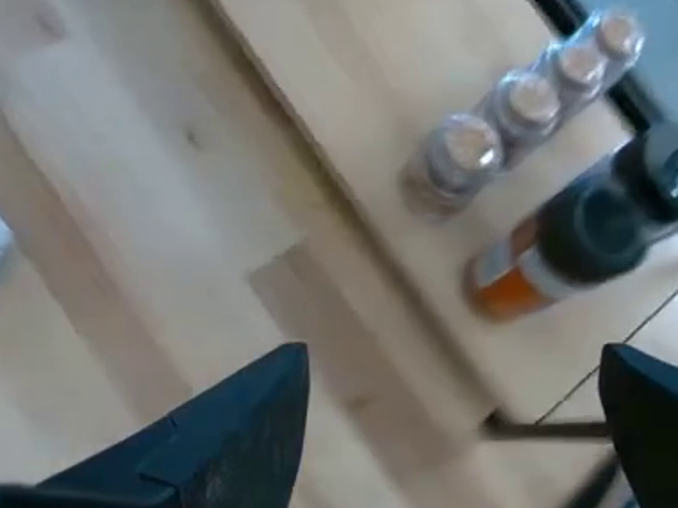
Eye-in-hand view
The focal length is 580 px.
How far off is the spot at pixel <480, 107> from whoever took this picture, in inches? 12.5 inches
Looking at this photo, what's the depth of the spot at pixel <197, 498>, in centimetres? 6.3 centimetres
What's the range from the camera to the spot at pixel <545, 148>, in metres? 0.360 metres
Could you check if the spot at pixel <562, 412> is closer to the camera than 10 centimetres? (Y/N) N
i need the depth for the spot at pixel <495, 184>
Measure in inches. 13.6 inches
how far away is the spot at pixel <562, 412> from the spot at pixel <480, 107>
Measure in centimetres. 18.1 centimetres
